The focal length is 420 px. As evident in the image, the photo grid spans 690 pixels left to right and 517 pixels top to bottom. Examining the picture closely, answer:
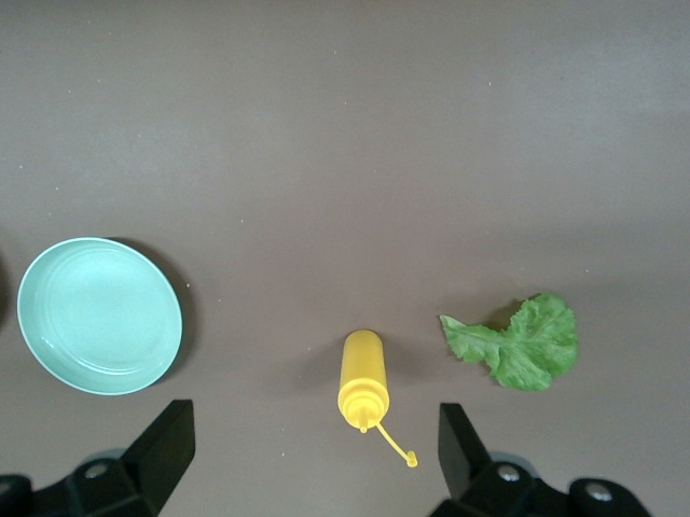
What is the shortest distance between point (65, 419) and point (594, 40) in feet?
2.597

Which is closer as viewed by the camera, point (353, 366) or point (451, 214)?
point (353, 366)

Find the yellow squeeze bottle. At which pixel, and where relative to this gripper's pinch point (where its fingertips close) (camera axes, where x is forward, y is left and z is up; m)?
(362, 377), offset (0.223, -0.025, -0.049)

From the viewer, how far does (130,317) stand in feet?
1.689

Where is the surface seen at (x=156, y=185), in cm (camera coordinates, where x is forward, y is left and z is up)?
(48.6, 22.3, 8.7)

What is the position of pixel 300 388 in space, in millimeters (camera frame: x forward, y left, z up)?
(533, 60, -164)

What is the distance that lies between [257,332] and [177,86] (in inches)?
11.80

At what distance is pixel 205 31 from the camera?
17.73 inches

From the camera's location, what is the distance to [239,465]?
1.838 ft

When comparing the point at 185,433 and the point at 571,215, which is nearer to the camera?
the point at 185,433

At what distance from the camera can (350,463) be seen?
55.3 cm

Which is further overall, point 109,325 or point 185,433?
point 109,325

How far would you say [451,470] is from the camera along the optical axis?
0.424 ft

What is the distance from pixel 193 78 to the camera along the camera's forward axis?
1.510 feet

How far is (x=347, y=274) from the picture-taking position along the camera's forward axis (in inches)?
19.67

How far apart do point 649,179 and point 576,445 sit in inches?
13.50

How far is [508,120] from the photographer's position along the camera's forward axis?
18.07 inches

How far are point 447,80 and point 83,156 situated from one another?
42.5cm
